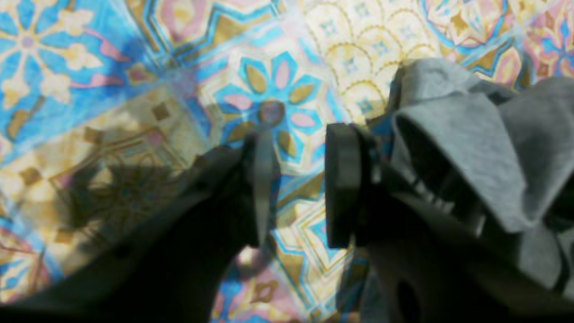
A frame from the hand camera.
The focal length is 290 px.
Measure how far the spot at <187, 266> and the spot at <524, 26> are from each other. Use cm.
About 31.5 cm.

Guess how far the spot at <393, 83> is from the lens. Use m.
Somewhere near 0.201 m.

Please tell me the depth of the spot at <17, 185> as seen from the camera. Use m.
It's roughly 0.149 m from the lens.

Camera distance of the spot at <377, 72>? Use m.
Close to 0.197 m.

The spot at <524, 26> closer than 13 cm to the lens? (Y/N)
N

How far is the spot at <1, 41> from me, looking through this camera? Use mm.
144 mm from the camera.

